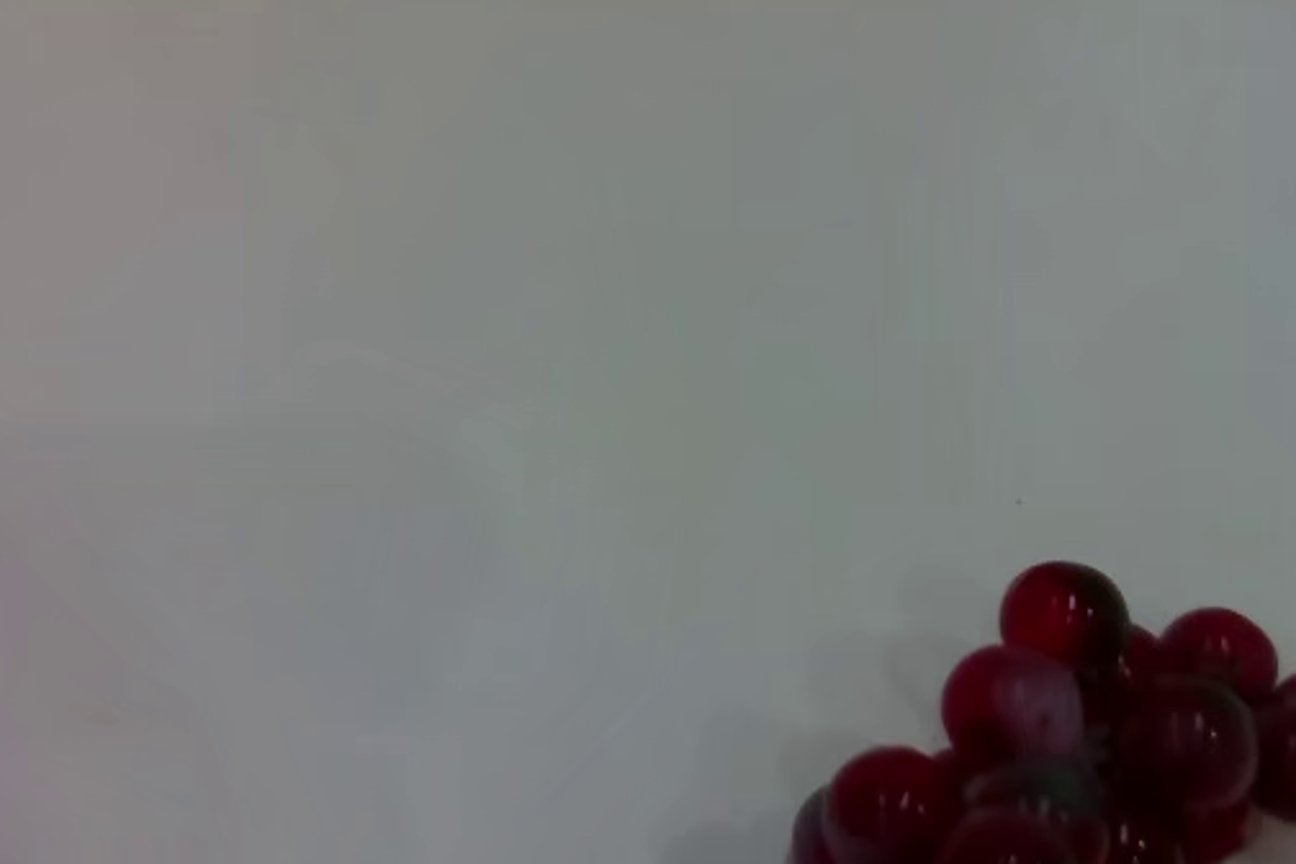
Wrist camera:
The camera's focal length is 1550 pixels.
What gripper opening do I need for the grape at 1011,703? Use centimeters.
1.9 cm

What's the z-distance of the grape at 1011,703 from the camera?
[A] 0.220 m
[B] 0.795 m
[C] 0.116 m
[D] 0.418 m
A

